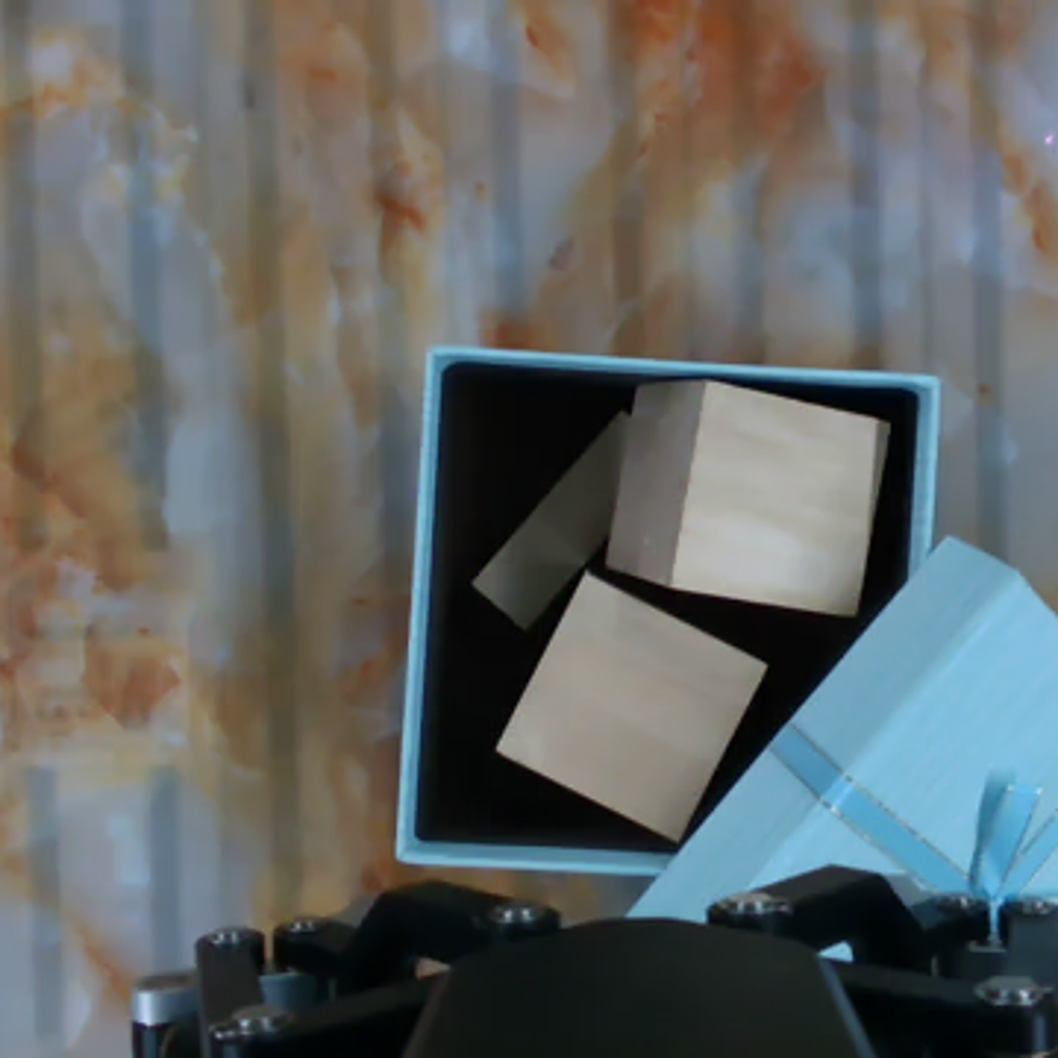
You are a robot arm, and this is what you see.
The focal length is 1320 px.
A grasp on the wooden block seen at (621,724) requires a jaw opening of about 5.7 centimetres.
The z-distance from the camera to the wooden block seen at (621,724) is 37.8 centimetres.
